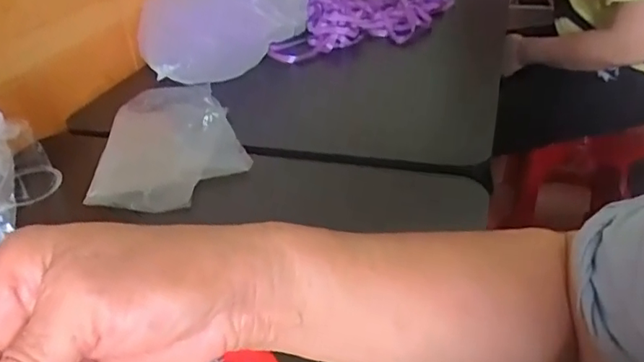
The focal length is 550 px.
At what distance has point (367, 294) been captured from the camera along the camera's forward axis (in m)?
0.263

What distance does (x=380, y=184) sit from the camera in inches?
21.43

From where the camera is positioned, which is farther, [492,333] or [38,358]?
[492,333]

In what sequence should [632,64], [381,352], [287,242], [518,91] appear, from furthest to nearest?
[518,91] > [632,64] > [381,352] > [287,242]

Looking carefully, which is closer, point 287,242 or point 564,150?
point 287,242

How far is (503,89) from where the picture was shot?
3.839ft

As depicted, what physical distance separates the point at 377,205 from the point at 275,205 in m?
0.106

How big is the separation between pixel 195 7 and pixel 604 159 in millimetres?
981

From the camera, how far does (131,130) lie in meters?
0.596

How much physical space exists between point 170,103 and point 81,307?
47.9cm

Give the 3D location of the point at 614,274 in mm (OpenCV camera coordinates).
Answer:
(143, 46, 270)

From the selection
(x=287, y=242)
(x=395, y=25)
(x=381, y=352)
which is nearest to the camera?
(x=287, y=242)

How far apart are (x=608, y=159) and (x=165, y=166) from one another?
3.469 feet

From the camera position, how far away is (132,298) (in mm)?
198

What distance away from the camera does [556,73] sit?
1.153 meters

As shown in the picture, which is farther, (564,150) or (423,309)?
(564,150)

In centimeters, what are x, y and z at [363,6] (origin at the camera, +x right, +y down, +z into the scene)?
(6.8, -28.6, 90.4)

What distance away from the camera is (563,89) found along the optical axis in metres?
1.152

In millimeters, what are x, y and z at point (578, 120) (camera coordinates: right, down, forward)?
(525, -123, 1133)

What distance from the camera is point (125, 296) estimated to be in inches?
7.74

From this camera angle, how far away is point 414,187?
53.6 centimetres

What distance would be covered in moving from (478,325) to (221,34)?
0.555 metres

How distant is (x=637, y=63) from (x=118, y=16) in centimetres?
93.0
